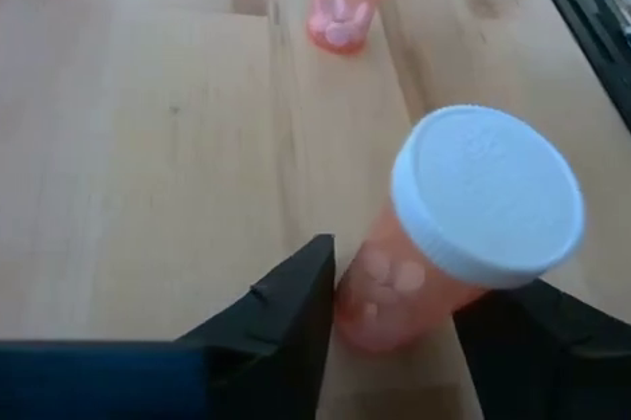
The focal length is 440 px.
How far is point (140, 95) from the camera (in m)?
0.126
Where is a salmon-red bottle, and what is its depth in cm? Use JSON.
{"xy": [479, 224], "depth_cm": 5.6}
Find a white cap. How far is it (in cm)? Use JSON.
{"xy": [485, 187], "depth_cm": 5.9}
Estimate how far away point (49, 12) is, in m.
0.135
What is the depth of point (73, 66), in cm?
12.6
